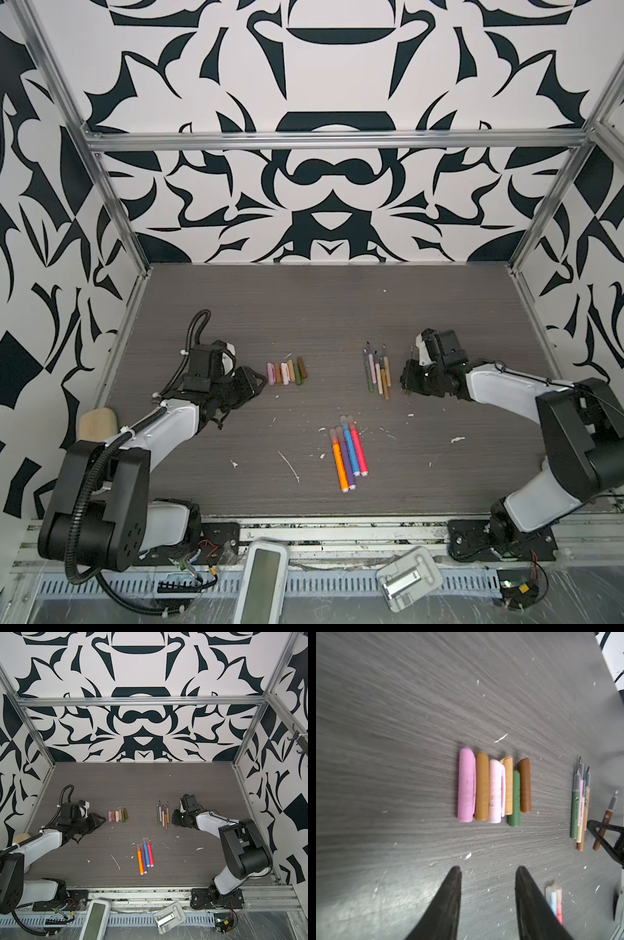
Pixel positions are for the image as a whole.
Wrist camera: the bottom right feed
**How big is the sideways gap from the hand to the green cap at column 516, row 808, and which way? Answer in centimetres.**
right by 3.4 centimeters

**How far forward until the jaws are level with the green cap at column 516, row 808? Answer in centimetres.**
9.4 centimeters

